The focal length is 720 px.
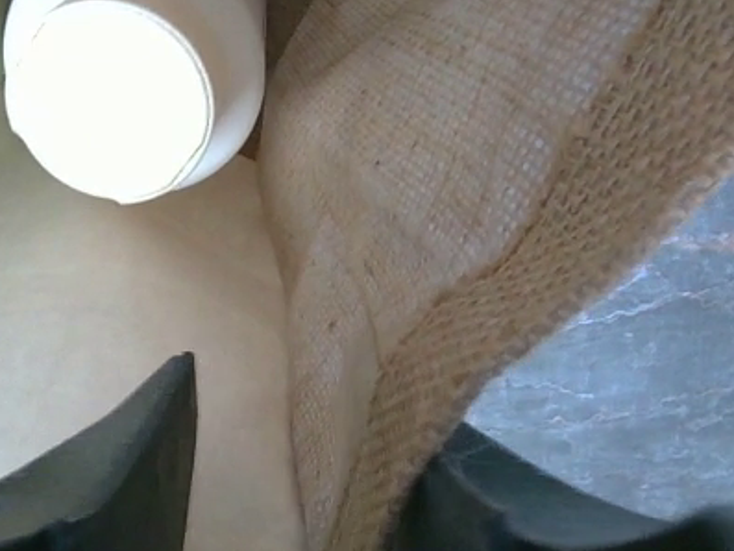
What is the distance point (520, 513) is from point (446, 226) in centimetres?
6.4

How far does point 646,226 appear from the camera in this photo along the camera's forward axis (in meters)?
0.091

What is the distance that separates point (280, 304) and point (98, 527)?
160 mm

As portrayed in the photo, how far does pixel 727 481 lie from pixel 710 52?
0.442 metres

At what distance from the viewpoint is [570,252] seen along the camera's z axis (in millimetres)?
99

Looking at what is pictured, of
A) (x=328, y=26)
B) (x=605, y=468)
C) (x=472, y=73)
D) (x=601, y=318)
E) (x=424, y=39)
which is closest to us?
(x=472, y=73)

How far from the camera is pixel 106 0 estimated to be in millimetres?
150

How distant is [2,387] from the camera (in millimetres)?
196

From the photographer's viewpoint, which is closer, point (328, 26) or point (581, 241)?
point (581, 241)

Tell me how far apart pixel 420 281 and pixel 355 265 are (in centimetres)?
3.8

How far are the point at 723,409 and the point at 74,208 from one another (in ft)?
1.232

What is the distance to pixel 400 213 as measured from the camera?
14.7 centimetres

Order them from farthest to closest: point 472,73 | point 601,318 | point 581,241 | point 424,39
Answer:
point 601,318 → point 424,39 → point 472,73 → point 581,241

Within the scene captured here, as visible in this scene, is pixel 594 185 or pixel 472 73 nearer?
pixel 594 185

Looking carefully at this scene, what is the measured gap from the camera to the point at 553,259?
0.332 feet

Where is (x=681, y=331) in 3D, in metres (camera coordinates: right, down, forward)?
(0.167, 0.031, 0.404)

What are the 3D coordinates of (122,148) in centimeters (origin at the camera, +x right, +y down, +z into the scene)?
(-5.7, -3.0, 16.5)

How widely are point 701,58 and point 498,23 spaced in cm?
5.1

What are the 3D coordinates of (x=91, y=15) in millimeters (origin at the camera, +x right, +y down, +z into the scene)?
(-59, -56, 150)

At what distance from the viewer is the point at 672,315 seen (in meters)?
0.398

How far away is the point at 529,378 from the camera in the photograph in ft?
1.338

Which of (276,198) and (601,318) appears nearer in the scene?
(276,198)

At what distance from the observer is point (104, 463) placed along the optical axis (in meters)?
0.087
